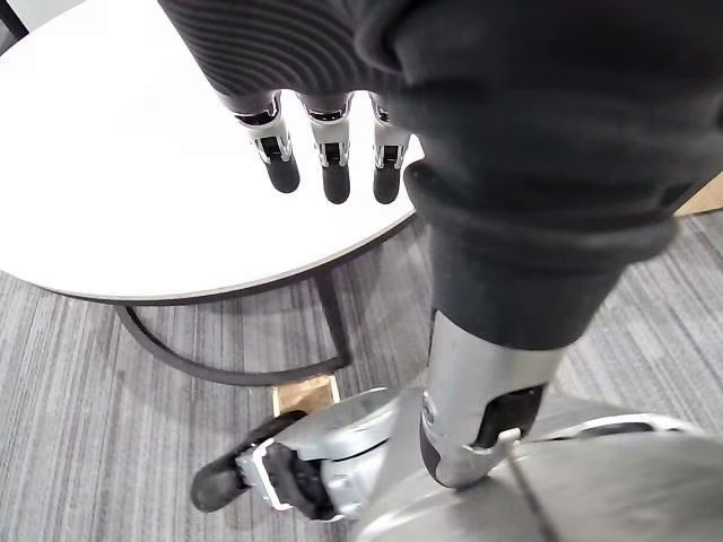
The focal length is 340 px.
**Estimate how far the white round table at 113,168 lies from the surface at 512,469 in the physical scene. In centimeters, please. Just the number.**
44.9

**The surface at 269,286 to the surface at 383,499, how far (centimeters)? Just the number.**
19.5

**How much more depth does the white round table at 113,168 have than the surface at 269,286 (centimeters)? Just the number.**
6.7

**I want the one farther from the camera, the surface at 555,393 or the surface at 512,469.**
surface at 555,393

